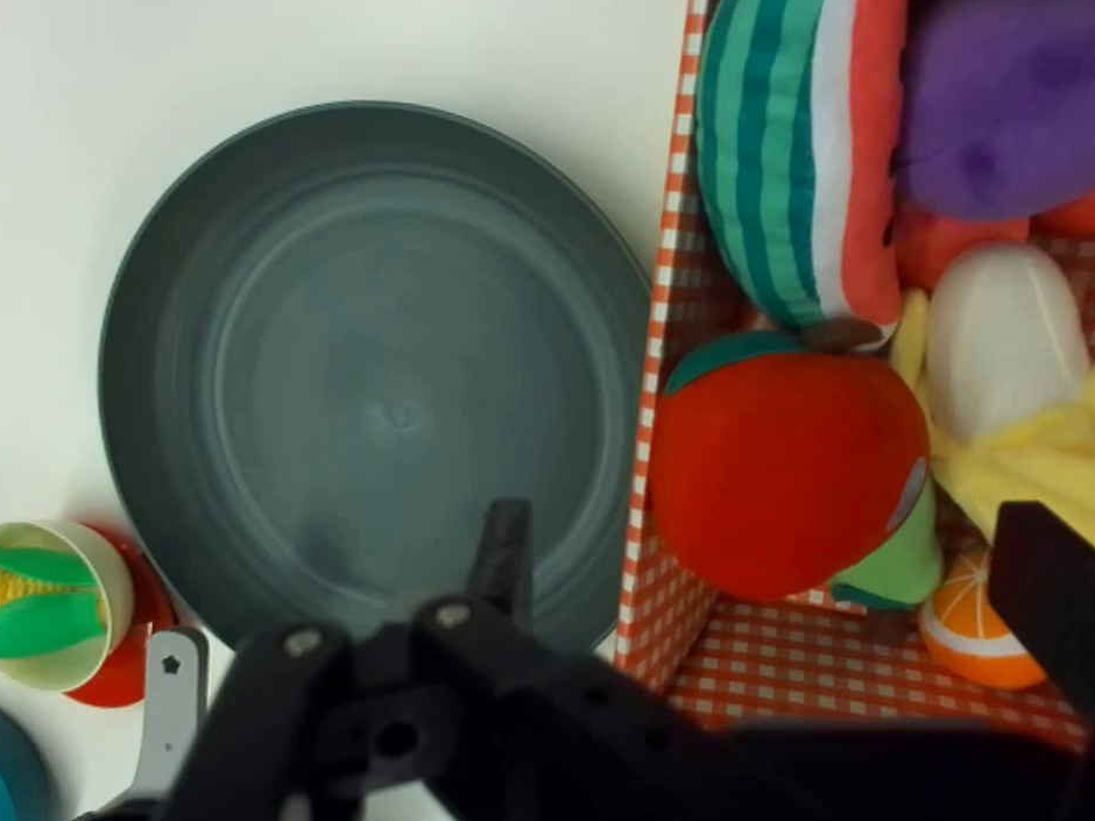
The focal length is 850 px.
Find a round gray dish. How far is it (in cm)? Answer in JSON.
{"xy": [403, 382], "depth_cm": 37.1}
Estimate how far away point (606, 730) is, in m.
0.086
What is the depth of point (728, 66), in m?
0.221
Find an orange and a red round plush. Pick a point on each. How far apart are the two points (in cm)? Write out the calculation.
Orange: at (974, 631), depth ~ 29.5 cm
Red round plush: at (788, 475), depth ~ 22.6 cm
Gap in the image plane ~ 9.9 cm
Depth gap = 29.5 - 22.6 = 6.9 cm
Distance = sqrt(gap in the image plane**2 + depth gap**2) = sqrt(9.9**2 + 6.9**2) = 12.1 cm
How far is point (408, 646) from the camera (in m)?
0.113
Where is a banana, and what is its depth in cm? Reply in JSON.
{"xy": [1079, 464], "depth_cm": 24.2}
